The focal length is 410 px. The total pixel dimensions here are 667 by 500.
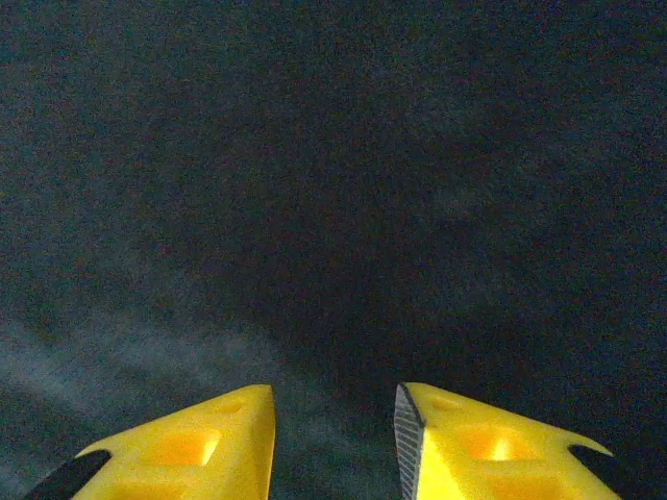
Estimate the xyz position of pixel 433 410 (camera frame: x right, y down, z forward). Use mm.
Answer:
(19, 29, 75)

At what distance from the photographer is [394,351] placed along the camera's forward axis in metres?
0.12

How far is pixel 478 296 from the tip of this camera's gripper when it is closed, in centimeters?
4.6

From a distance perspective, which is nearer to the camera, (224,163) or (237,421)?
(237,421)

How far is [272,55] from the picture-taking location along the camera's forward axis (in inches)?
4.57

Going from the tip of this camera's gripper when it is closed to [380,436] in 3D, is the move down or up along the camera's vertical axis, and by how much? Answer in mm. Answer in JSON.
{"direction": "down", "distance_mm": 21}

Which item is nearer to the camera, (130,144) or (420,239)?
(420,239)

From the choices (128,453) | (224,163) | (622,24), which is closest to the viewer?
(128,453)

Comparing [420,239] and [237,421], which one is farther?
[420,239]

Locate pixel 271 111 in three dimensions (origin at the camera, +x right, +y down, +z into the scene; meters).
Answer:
(-0.017, -0.041, 0.119)

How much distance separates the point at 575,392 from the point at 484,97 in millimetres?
76

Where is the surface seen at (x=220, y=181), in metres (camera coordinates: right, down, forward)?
(-0.034, -0.022, 0.130)

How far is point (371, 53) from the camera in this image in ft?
0.35

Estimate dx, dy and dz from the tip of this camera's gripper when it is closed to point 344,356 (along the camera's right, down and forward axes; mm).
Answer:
(3, -3, 31)

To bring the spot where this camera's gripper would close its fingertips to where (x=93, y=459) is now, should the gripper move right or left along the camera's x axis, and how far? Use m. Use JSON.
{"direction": "left", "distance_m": 0.037}

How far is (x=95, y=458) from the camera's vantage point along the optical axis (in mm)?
61

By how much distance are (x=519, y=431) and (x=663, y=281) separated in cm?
5.4

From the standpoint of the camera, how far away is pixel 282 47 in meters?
0.11

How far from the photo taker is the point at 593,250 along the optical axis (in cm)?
9.5

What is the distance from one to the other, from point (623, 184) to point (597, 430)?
0.06m

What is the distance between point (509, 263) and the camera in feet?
0.34

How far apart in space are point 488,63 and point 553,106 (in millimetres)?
18

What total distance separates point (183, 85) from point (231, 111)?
2.0cm

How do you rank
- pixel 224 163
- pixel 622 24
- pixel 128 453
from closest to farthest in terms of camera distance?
pixel 128 453
pixel 622 24
pixel 224 163

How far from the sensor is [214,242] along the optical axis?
0.14m

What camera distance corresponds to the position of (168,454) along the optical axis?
7.0 centimetres
